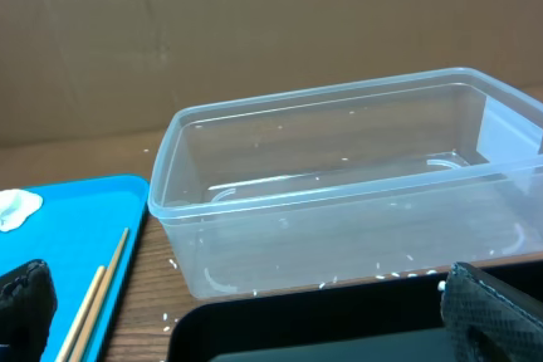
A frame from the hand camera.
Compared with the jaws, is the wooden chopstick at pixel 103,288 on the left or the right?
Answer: left
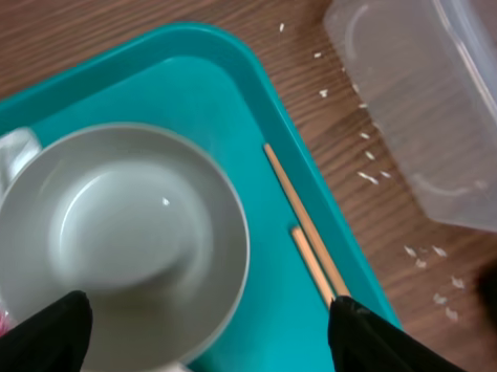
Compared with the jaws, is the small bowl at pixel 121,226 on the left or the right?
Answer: left
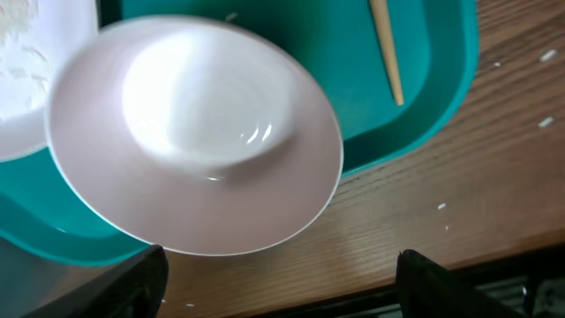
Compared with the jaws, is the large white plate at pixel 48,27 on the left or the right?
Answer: left
